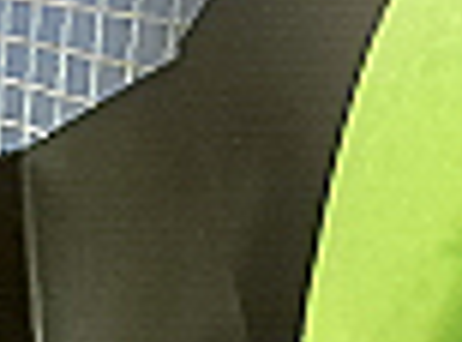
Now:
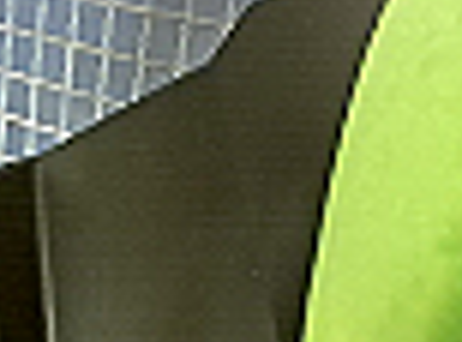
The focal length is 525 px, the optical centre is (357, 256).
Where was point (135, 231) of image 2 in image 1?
[114, 218]
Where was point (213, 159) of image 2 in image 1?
[186, 150]
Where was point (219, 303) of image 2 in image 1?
[191, 284]
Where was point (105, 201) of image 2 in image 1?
[87, 190]
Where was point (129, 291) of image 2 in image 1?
[108, 274]
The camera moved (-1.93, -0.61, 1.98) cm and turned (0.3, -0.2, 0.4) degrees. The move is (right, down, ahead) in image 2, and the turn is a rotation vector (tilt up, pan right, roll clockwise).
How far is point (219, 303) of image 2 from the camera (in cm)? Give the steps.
Same point in image 1: (191, 284)
Lens distortion: small
Corrected for the turn = (191, 284) rotated by (-0.3, 0.2, -0.4) degrees = (193, 288)
Disparity in x = 193 − 219 = -26 px
Pixels from centre = 193 − 357 = -164 px
Depth = (focal length × move right − pixels from centre × move ahead) ÷ disparity = (525 × (-1.93) − (-164) × 1.98) ÷ (-26) = (-1013.25 − (-324.72)) ÷ (-26) = -688.53 ÷ (-26) = 26.5 cm
